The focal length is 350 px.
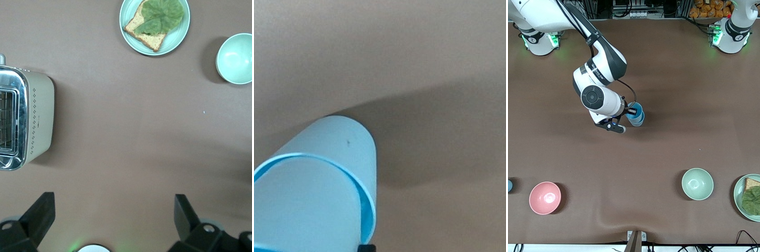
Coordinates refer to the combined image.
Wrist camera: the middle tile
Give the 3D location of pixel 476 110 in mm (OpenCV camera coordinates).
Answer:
(70, -11, 251)

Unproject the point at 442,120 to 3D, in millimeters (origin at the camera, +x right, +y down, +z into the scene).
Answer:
(46, -4, 258)

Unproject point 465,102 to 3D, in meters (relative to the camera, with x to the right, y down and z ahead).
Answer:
(0.061, -0.017, 0.250)

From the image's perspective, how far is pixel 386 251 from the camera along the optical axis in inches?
12.62

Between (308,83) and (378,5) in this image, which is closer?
(378,5)

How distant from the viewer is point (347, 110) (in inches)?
10.36

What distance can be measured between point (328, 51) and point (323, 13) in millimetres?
26

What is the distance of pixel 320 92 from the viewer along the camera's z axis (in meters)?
0.259

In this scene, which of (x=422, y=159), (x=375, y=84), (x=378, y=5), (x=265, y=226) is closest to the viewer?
(x=265, y=226)

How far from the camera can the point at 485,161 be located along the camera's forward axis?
26.8 cm

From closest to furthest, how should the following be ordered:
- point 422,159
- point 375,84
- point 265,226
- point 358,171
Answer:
point 265,226
point 358,171
point 375,84
point 422,159

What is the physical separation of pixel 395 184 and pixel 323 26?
0.136 meters

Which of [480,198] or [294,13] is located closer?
[294,13]

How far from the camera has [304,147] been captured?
19.2 centimetres

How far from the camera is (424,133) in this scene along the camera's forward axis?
0.869 feet

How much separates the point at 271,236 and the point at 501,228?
0.762 feet

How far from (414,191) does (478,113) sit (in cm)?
8.4

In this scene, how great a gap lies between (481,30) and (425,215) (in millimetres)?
159

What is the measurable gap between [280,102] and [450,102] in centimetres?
12.7

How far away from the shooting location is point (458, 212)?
292 millimetres

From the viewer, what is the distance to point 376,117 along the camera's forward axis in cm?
26.3

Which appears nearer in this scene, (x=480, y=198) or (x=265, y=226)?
(x=265, y=226)

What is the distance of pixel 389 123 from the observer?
26.4 cm
